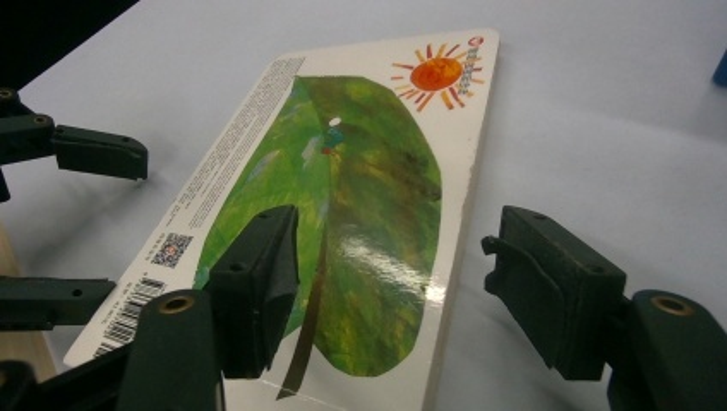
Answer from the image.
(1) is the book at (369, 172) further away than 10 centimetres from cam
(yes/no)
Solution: yes
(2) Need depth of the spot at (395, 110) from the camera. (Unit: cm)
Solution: 16.8 centimetres
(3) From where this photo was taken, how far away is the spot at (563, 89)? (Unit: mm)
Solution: 149 millimetres
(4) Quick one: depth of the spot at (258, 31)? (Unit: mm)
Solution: 267 millimetres
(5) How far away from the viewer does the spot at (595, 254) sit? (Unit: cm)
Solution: 7.1 centimetres
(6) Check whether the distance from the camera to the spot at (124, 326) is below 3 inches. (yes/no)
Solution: no
